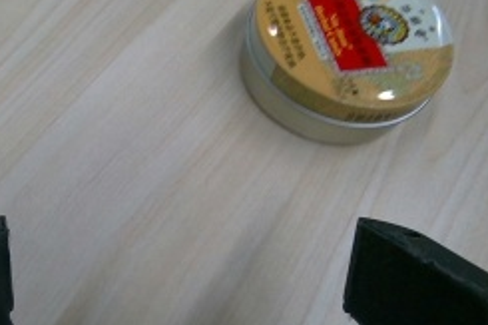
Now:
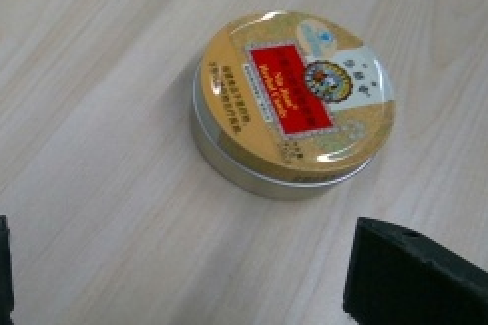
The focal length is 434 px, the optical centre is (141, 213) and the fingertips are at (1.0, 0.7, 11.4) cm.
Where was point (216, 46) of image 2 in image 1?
out of view
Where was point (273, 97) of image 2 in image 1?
[329, 37]
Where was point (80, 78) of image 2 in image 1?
[131, 20]
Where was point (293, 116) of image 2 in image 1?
[349, 55]
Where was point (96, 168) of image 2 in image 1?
[145, 105]
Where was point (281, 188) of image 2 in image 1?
[333, 127]
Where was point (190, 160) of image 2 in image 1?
[239, 102]
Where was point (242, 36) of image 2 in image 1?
out of view
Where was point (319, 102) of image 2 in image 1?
[375, 44]
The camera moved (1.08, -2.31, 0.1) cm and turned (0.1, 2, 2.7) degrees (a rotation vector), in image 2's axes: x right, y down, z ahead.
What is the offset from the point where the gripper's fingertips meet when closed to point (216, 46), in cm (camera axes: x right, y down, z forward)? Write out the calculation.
In image 1: out of view, so can't triangulate
Depth ≈ 15.5 cm
Right of the camera = (x − centre x) × depth / focal length = (216 − 141) × 15.5 / 434 = 2.7 cm
Down from the camera = (y − centre y) × depth / focal length = (46 − 213) × 15.5 / 434 = -6.0 cm
Offset = (right, down, depth) − fingertips = (2.7, -6.0, 15.5) − (1.0, 0.7, 11.4) = (1.7, -6.7, 4.1) cm
Is that point where the fingertips would close? no
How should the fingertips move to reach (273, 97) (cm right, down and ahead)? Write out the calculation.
In image 1: (329, 37)
Lens distortion: small
Corrected for the turn = (329, 37) rotated by (-0.1, -2, -2.7) degrees = (303, 32)
Disparity in y = 32 − 97 = -65 px
Pixels from centre = 32 − 213 = -181 px
Depth = (focal length × move down − pixels from centre × move ahead) / disparity = (434 × (-2.31) − (-181) × 0.1) / (-65) = (-1002.54 − (-18.1)) / (-65) = -984.44 / (-65) = 15.1 cm
Right of the camera = (x − centre x) × depth / focal length = (273 − 141) × 15.1 / 434 = 4.6 cm
Down from the camera = (y − centre y) × depth / focal length = (97 − 213) × 15.1 / 434 = -4.0 cm
Offset = (right, down, depth) − fingertips = (4.6, -4.0, 15.1) − (1.0, 0.7, 11.4) = (3.6, -4.7, 3.7) cm
Is that point where the fingertips would close? no
